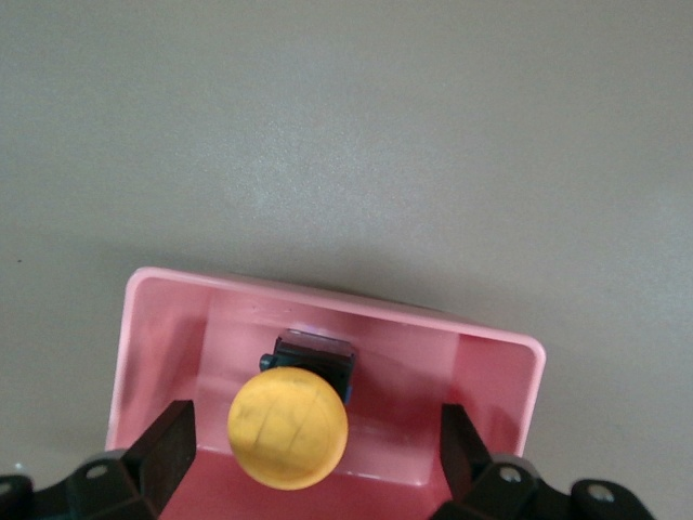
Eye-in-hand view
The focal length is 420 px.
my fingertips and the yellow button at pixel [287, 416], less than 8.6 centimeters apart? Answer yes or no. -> yes
